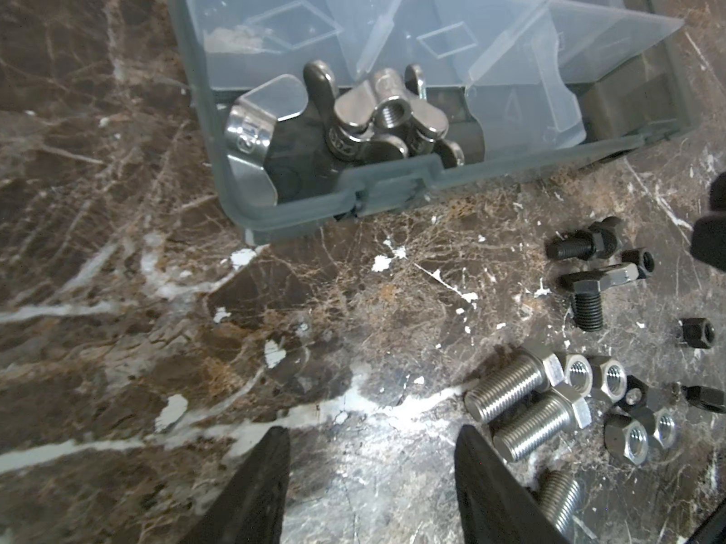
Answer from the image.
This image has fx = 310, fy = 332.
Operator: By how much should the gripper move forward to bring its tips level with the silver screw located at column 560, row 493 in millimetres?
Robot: about 31 millimeters
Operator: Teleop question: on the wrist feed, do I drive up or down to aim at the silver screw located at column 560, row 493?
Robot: down
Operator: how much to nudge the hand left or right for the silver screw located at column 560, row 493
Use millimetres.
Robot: right: 100 millimeters
